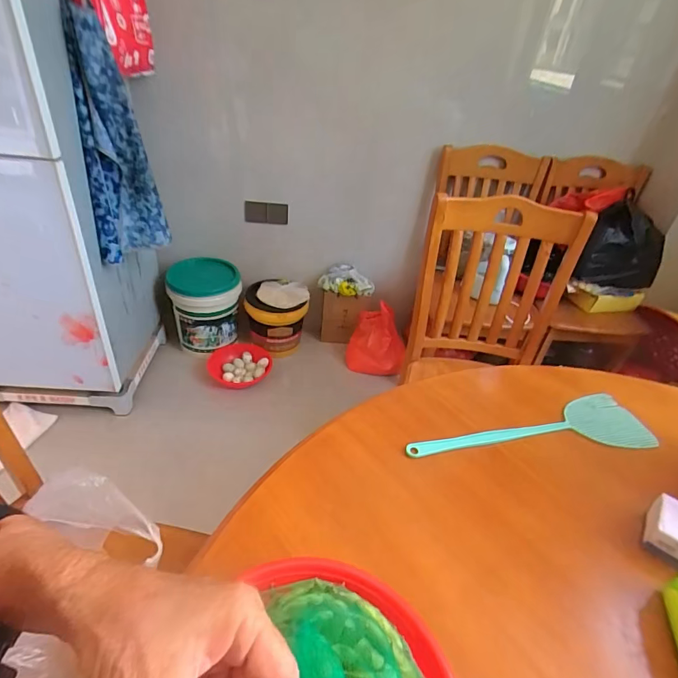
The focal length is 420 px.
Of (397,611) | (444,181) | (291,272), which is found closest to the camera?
(397,611)

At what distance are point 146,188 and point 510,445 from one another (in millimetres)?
1204

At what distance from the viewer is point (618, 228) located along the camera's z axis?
60.22 inches

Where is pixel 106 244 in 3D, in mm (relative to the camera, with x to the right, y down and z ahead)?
(-678, -277, 1226)

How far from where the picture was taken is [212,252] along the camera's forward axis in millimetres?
1912

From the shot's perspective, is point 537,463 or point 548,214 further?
point 548,214

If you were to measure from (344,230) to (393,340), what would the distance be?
530mm

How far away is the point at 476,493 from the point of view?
56.1 cm

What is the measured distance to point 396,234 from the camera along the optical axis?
1.923m

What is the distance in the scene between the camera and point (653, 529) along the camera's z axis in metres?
0.503

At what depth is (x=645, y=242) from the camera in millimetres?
1598

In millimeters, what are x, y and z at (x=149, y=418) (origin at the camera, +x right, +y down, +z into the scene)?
(-712, 297, 1587)

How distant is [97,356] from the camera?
4.263 ft

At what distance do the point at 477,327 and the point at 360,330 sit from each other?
553mm

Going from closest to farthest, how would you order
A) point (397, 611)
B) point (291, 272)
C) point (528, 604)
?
point (397, 611)
point (528, 604)
point (291, 272)

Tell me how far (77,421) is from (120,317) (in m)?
0.400

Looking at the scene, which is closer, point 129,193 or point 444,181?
point 129,193

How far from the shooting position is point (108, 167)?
3.848ft

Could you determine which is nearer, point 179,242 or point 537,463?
point 537,463

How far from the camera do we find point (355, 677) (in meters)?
0.305

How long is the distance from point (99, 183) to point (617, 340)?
1.908 m

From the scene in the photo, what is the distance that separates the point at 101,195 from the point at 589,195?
65.90 inches

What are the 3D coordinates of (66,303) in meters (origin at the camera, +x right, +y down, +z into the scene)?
(-0.779, -0.101, 1.207)
